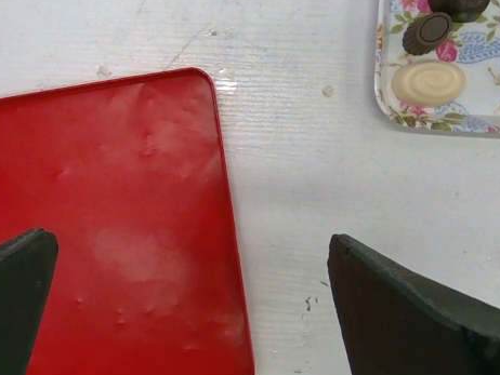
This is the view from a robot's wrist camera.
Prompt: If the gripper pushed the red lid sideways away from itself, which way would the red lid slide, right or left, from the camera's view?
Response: Left.

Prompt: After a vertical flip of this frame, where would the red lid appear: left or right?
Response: Left.

